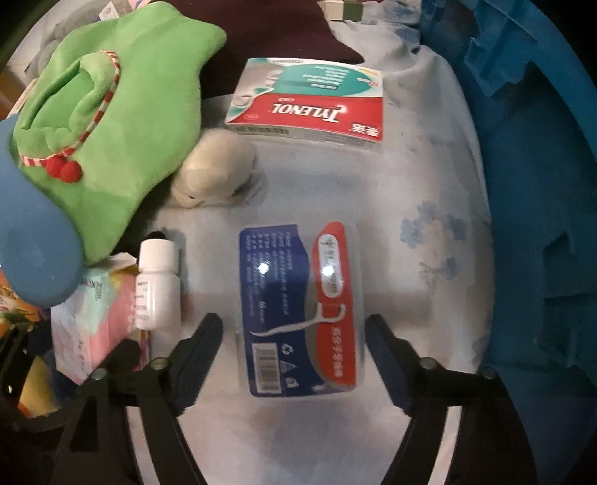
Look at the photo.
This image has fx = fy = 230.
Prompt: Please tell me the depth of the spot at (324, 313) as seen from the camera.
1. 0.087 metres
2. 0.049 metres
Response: 1.

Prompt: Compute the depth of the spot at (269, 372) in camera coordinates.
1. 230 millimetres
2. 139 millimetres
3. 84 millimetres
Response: 3.

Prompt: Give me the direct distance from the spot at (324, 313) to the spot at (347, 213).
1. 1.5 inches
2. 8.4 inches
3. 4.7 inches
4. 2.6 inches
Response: 4.

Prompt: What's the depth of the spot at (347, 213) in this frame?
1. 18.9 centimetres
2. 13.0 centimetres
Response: 2.

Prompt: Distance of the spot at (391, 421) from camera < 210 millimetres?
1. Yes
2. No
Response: 1.

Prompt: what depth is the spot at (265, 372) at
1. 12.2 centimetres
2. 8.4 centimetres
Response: 2.

